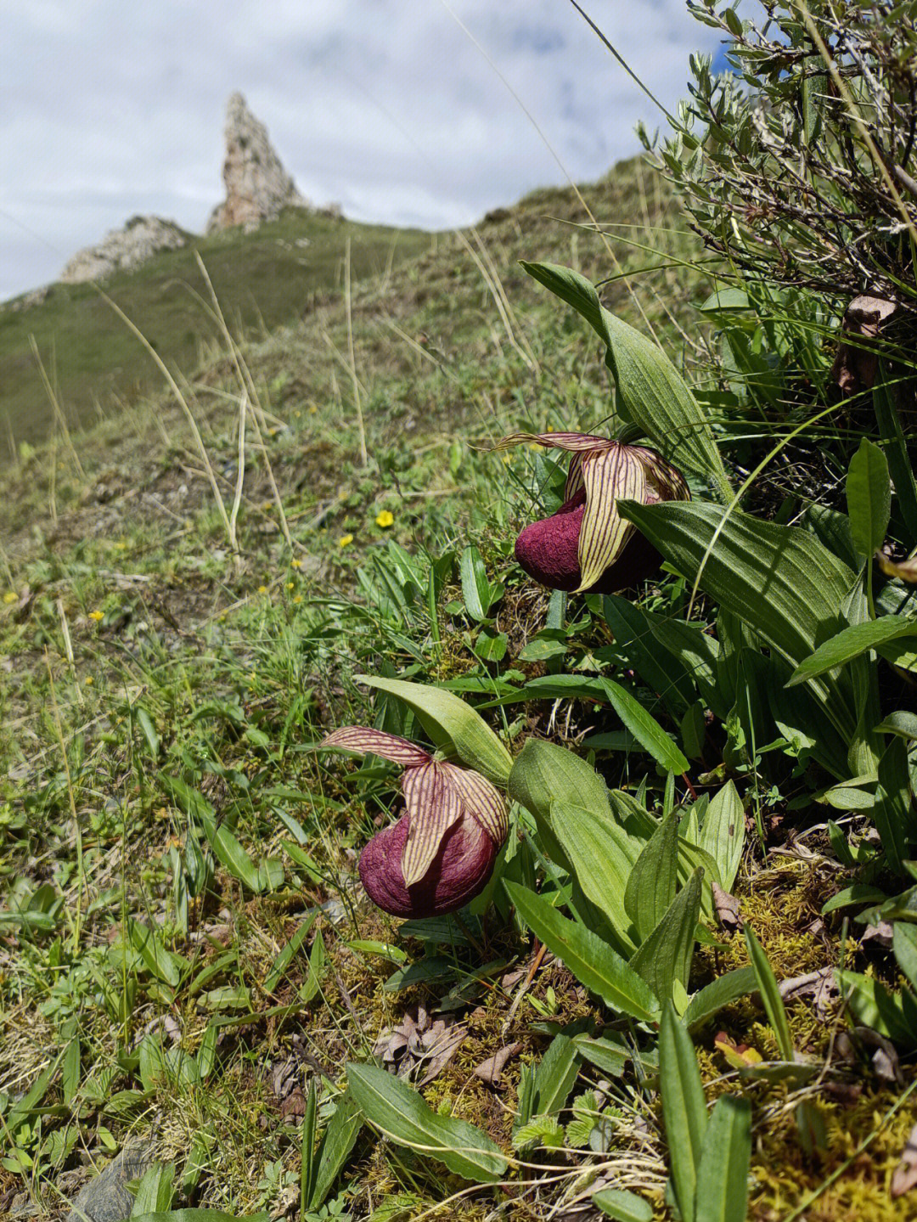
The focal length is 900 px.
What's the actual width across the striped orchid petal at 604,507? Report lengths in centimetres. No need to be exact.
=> 2 centimetres
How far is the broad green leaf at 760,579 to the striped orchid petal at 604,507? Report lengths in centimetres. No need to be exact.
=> 6 centimetres
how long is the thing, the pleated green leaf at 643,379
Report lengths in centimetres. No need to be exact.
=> 11 centimetres
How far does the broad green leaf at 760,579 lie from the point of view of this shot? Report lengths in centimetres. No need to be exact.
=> 32 centimetres
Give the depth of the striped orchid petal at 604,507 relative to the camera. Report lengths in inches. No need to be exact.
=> 13 inches
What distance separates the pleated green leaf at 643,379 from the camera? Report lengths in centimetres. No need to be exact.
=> 35 centimetres
